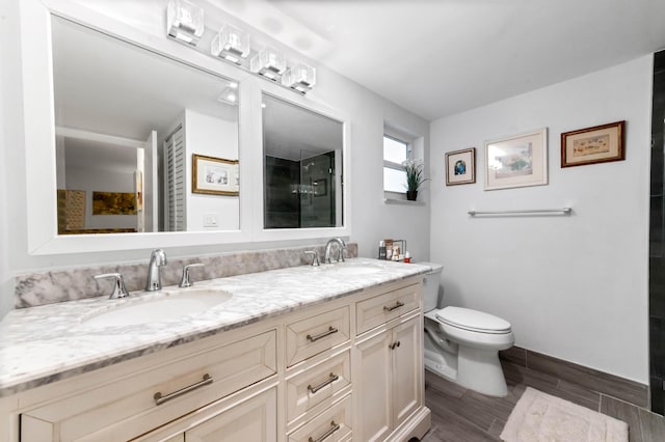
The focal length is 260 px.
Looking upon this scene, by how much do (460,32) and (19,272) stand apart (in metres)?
2.18

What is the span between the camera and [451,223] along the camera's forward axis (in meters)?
2.60

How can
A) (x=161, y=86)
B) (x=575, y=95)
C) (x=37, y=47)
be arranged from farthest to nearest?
(x=575, y=95) → (x=161, y=86) → (x=37, y=47)

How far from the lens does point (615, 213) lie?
1779 millimetres

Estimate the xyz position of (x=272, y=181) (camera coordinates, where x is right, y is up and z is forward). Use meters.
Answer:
(-0.34, 0.23, 1.49)

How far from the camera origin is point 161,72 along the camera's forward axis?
3.75 ft

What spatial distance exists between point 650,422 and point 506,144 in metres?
1.98

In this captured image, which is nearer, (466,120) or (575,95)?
(575,95)

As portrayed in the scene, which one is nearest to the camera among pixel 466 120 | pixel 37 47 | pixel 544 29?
pixel 37 47

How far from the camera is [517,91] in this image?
2131 millimetres

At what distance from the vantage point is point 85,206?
3.17 feet

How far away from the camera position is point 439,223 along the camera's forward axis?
2.69 meters

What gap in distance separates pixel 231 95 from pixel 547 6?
5.27 feet

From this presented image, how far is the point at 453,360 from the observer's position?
6.47ft

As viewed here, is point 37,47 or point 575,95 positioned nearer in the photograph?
point 37,47

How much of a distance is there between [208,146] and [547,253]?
2.48 meters

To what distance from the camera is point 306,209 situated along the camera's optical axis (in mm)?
1666

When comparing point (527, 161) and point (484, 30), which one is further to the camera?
point (527, 161)

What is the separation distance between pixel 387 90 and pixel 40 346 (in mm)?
2280

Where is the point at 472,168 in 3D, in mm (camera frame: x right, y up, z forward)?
(1292, 485, 2434)

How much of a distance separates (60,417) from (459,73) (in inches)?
95.9

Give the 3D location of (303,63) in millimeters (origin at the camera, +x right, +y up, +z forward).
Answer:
(-169, 929, 1554)

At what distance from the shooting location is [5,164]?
828mm
